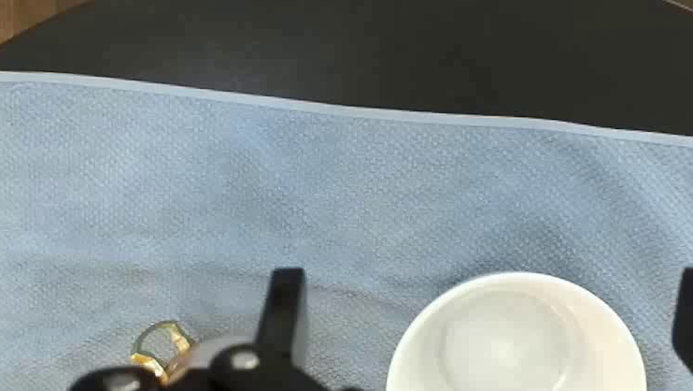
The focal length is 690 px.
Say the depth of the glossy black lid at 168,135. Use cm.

I don't see any glossy black lid in this image.

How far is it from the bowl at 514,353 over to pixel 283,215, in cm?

Approximately 19.0 centimeters.

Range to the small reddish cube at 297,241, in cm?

This image doesn't seem to have a small reddish cube in it.

